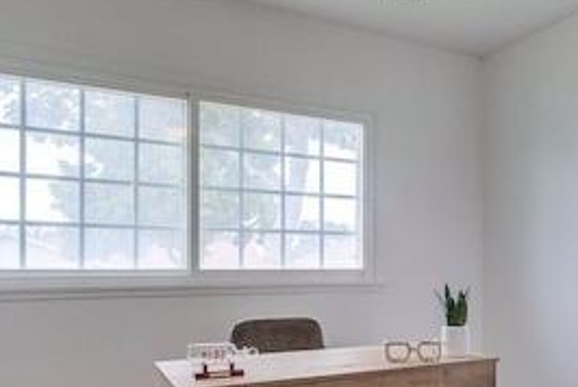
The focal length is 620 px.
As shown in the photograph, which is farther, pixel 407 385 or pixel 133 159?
pixel 133 159

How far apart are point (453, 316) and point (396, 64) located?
219 cm

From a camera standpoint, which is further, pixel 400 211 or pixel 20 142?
pixel 400 211

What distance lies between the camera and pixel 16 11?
3322 mm

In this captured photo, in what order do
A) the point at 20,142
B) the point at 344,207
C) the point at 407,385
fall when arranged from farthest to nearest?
the point at 344,207
the point at 20,142
the point at 407,385

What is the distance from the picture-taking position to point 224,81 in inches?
143

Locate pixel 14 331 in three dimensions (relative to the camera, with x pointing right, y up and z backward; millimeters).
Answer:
(-1214, -660, -3131)

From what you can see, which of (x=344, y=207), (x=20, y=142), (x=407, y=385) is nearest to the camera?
(x=407, y=385)

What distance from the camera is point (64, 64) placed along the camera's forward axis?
11.0ft

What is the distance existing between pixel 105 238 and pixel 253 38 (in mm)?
1356

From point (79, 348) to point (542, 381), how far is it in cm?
256

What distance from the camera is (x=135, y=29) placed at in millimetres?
3512

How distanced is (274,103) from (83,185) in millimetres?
1100

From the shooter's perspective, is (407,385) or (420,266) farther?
(420,266)

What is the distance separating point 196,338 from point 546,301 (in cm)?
204

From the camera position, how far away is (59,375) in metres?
3.17

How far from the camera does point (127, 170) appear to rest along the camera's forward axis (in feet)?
11.3

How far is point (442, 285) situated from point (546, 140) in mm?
1156

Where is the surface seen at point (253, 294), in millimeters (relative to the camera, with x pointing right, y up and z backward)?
(-174, -578, -3533)

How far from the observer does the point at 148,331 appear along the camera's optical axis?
3329 millimetres

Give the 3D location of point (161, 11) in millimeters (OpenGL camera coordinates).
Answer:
(-596, 903, -3568)

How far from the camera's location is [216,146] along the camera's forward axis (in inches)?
142

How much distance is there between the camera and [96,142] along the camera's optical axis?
3.41 meters
